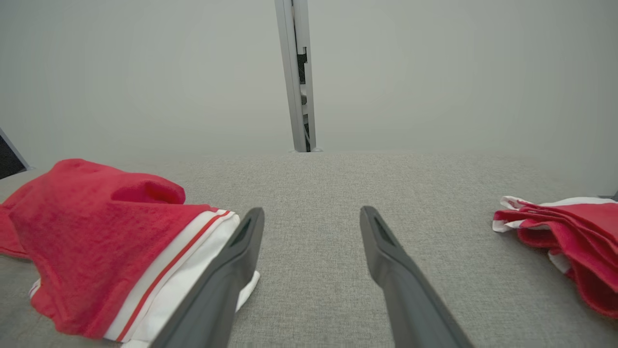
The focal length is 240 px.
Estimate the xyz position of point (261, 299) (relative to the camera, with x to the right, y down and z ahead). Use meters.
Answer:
(-0.034, 0.096, 0.180)

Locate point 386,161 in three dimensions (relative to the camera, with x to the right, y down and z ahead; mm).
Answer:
(121, -18, 366)

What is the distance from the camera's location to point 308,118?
66.0cm

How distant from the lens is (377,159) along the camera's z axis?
375 mm

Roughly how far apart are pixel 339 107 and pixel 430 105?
231mm

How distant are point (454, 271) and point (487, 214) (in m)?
0.10

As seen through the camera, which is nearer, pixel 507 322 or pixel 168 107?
pixel 507 322

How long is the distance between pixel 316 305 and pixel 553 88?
2.490ft

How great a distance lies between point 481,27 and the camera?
0.51 metres

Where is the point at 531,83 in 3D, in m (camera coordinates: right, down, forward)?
(0.536, -0.215, 0.549)

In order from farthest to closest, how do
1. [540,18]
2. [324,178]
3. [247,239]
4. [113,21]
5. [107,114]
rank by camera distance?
[107,114], [113,21], [540,18], [324,178], [247,239]

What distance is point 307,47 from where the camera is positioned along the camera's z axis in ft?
1.88

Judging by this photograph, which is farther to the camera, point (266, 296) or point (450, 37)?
point (450, 37)

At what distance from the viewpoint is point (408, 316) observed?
6.0 centimetres

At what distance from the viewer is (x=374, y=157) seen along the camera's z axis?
0.38 m

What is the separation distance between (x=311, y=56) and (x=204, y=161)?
36.8 centimetres

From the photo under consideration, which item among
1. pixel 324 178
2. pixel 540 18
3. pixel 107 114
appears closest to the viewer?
pixel 324 178

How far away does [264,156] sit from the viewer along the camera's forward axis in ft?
1.33

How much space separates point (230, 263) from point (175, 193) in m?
0.15

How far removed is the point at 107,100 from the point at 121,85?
0.235 feet

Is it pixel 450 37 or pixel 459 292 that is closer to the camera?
pixel 459 292

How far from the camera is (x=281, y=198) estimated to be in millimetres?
286

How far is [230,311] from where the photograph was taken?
0.07 m
